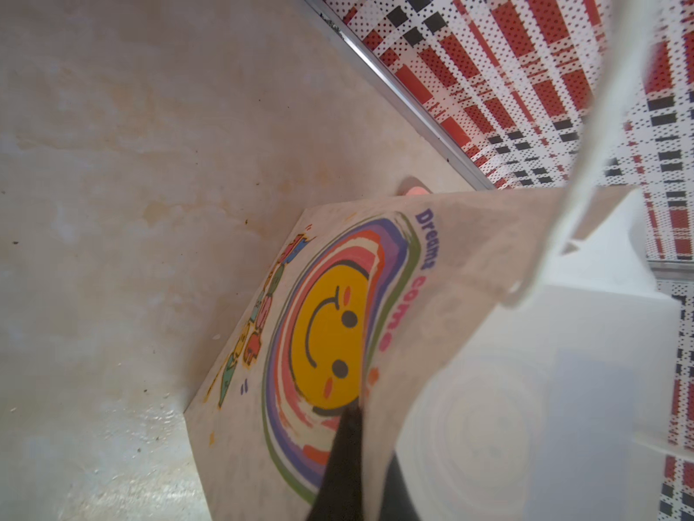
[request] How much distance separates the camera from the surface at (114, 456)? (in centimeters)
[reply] Estimated at 23.4 centimeters.
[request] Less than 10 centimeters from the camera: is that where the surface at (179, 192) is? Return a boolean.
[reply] false
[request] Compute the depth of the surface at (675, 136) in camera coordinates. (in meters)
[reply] Roughly 0.353 meters from the viewpoint.
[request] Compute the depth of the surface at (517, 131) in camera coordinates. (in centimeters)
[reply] Close to 45.5 centimeters.
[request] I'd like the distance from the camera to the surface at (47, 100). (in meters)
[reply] The camera is 0.205 meters from the surface at (47, 100).
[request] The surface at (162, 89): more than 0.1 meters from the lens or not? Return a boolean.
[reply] true
